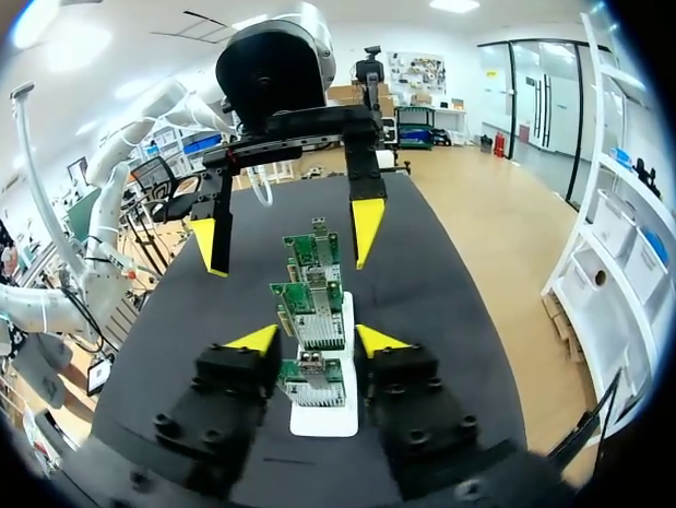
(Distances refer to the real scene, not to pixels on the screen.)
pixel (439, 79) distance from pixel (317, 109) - 452 centimeters
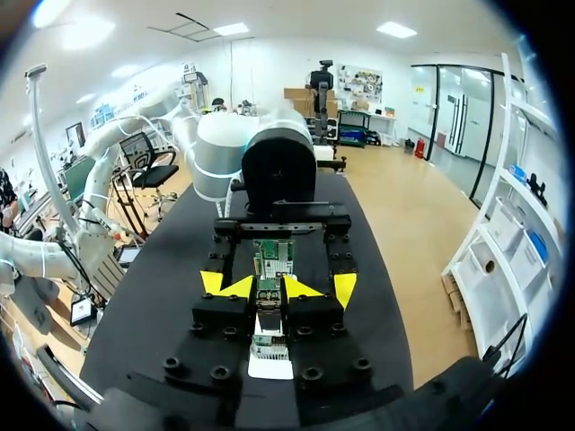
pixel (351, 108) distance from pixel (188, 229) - 418 centimeters
